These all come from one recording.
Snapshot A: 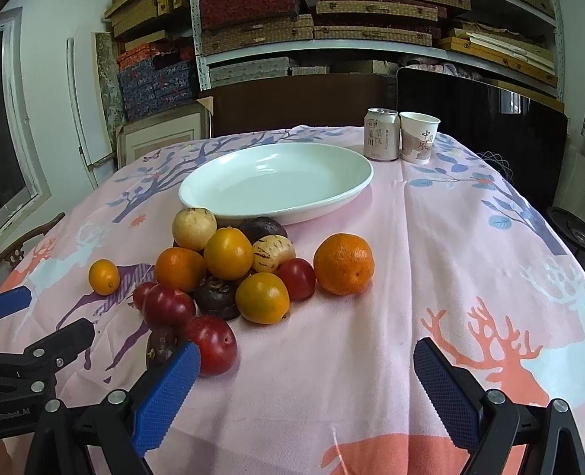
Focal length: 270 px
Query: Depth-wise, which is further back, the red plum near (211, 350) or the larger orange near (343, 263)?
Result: the larger orange
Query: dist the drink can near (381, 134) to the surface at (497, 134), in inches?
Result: about 37.7 inches
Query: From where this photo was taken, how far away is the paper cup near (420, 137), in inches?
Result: about 15.4 inches
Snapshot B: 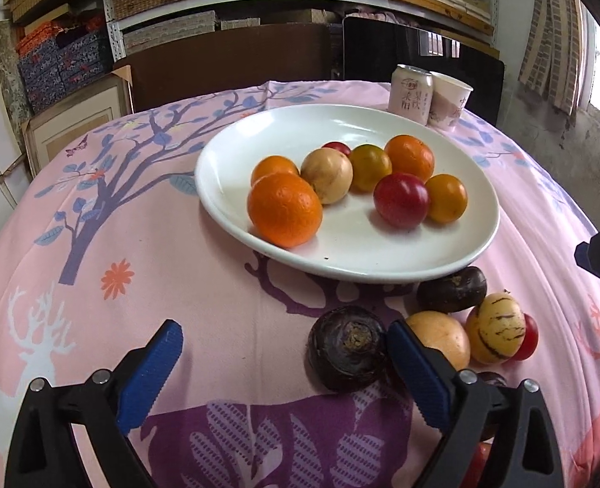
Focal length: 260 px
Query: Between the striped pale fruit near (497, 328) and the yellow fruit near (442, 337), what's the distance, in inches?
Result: about 1.4 inches
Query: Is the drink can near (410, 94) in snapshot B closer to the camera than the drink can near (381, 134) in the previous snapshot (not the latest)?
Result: yes
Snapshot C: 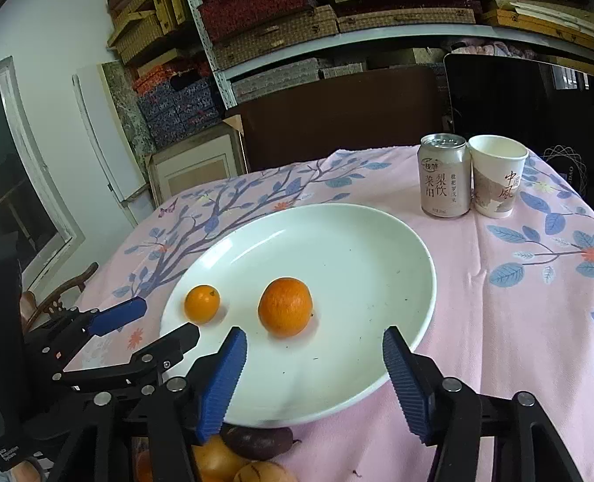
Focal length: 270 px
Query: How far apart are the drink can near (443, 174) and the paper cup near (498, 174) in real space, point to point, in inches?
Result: about 2.5 inches
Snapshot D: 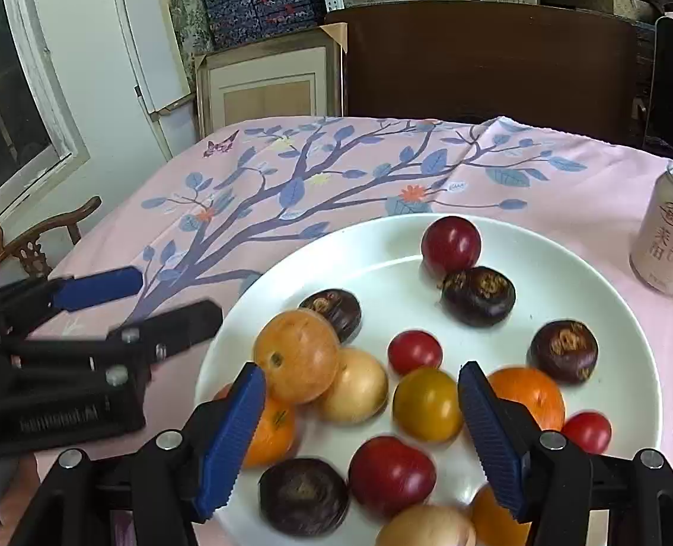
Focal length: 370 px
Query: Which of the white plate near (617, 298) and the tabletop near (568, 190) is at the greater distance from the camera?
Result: the tabletop
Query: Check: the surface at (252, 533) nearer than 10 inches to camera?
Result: yes
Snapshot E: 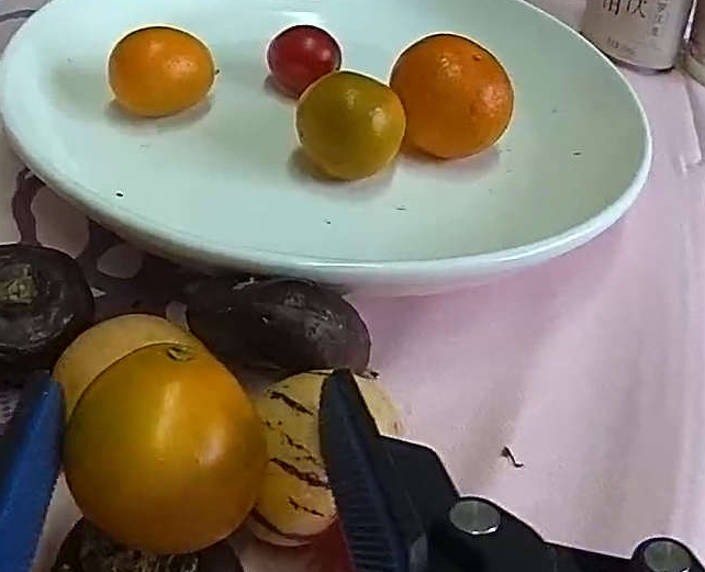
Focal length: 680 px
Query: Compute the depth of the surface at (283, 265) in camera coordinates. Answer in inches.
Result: about 6.3 inches
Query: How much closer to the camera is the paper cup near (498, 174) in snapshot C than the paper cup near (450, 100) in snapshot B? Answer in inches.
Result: 3.0 inches
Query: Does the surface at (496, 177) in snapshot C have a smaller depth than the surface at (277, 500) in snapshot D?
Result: no
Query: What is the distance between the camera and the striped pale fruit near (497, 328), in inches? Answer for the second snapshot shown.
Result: about 3.9 inches
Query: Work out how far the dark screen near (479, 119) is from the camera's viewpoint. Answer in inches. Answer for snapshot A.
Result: about 34.6 inches
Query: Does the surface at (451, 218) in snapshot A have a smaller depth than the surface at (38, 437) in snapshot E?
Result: no
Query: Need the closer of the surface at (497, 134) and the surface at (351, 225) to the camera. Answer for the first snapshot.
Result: the surface at (351, 225)
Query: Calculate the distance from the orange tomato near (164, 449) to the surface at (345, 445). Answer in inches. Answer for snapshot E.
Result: about 1.2 inches
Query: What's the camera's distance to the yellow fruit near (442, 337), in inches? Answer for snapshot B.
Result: about 4.0 inches
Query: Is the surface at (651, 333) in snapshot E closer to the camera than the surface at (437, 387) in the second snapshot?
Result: no
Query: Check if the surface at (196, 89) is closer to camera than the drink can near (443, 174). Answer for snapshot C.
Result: no
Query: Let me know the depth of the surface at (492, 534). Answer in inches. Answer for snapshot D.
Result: about 4.3 inches
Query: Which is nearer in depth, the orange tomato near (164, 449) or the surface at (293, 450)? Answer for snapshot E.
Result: the orange tomato near (164, 449)
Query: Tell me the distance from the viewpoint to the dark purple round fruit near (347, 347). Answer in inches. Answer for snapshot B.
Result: about 4.2 inches
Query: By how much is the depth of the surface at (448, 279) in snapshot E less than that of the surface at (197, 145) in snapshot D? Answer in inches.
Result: 16.1 inches
